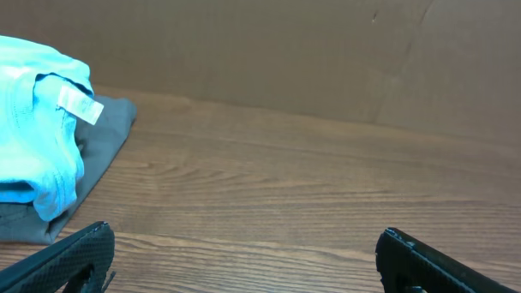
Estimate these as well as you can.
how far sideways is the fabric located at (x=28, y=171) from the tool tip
18 cm left
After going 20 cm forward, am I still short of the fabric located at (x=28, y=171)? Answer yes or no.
No
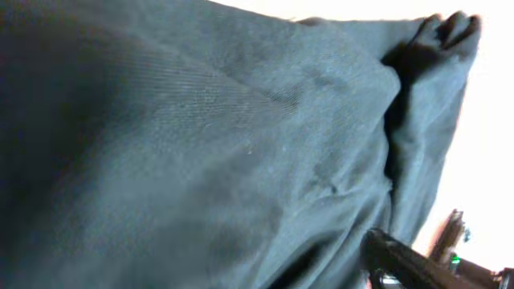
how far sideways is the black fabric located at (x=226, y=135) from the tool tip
1 cm left
